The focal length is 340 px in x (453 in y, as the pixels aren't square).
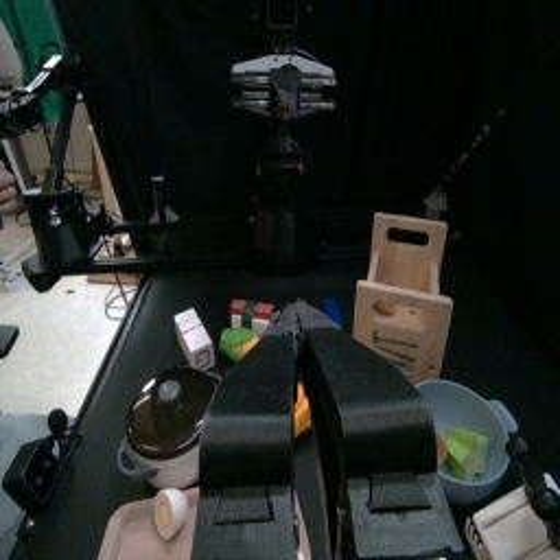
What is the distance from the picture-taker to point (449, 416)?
45.8cm

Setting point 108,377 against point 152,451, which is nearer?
point 152,451

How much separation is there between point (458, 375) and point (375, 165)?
0.408m

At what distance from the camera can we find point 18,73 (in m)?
2.066

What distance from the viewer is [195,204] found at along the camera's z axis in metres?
0.798

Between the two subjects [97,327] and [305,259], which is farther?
[97,327]

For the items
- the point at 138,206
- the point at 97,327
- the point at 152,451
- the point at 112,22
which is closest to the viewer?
the point at 152,451

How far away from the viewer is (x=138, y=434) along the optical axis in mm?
386

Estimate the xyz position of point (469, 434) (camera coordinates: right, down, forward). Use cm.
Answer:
(23.1, 14.4, 42.0)

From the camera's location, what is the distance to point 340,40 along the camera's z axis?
2.259ft

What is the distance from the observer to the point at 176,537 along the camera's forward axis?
1.215ft

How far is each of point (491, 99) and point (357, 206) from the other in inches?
12.25

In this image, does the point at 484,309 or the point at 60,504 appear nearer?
the point at 60,504

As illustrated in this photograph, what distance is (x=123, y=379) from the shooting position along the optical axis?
537 mm

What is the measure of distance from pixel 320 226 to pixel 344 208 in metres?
0.067

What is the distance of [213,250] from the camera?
0.815 meters

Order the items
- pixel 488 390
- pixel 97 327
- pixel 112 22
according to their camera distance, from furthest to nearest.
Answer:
1. pixel 97 327
2. pixel 112 22
3. pixel 488 390

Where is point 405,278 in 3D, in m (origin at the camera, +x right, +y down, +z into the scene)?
(0.232, 0.001, 0.641)

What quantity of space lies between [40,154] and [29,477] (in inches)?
104.84

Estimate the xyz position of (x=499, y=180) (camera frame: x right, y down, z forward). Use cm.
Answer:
(42.6, -14.3, 66.5)

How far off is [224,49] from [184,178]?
8.78 inches

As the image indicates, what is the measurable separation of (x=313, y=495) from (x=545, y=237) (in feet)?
1.625

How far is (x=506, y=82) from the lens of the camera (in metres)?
0.627
